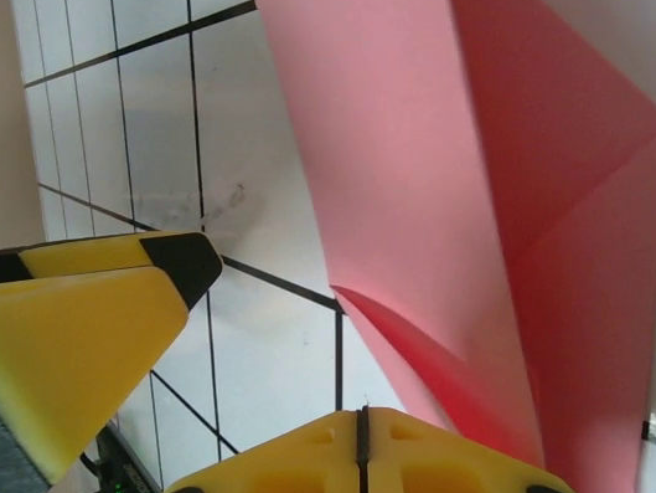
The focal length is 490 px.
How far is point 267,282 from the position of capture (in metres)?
0.20

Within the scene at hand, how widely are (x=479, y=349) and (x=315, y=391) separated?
0.267 feet

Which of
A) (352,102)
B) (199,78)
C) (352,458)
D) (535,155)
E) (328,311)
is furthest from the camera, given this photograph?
(199,78)

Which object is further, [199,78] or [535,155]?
[199,78]

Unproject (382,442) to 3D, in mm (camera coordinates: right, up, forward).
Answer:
(8, -30, 74)

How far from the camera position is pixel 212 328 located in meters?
0.25

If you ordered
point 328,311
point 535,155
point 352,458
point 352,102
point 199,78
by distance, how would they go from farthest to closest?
point 199,78 → point 328,311 → point 352,102 → point 535,155 → point 352,458

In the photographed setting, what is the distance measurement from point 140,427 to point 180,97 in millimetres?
269

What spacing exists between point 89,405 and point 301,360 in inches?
3.97

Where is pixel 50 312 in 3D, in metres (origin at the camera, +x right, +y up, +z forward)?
(-0.050, -0.012, 0.091)

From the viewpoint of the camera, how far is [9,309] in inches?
3.41

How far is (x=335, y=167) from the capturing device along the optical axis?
15.3 centimetres

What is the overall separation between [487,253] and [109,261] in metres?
0.12

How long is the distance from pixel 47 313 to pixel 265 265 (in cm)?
10.9

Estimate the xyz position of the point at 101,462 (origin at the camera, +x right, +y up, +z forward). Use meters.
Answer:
(-0.209, -0.199, 0.455)

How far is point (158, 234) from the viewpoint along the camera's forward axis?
0.556 ft

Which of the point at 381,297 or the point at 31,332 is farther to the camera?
the point at 381,297

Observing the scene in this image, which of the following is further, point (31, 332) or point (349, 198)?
point (349, 198)

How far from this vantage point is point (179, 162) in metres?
0.25

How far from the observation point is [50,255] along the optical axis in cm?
16.1

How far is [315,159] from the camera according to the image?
0.527 ft

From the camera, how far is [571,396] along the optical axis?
10.2cm
